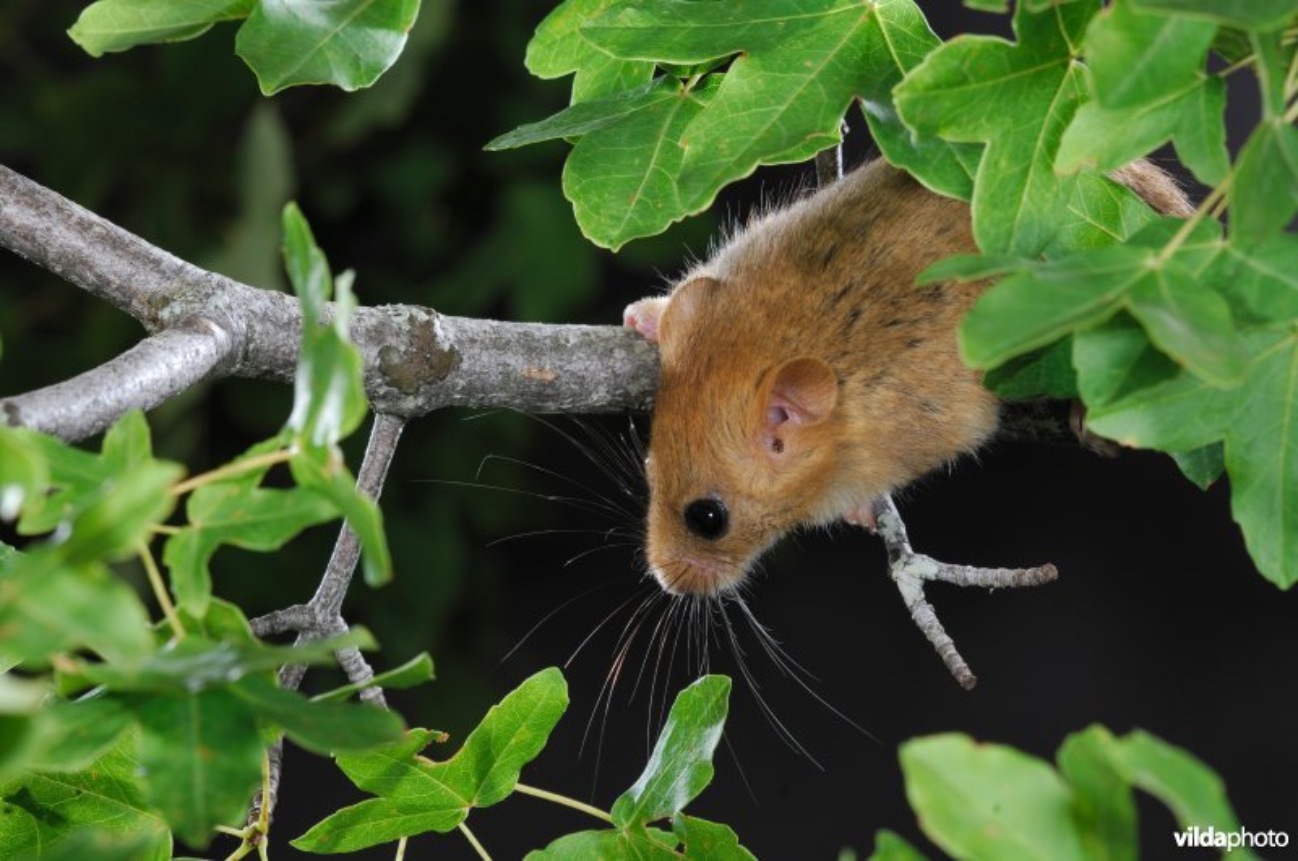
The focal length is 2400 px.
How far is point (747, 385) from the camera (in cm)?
38.5
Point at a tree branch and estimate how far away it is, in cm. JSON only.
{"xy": [333, 595], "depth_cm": 32.4}
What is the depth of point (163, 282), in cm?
31.5
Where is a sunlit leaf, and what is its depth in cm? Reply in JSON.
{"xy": [448, 779], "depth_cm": 30.1}
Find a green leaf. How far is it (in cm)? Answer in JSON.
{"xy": [214, 662], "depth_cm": 23.1}
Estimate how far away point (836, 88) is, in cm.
30.1
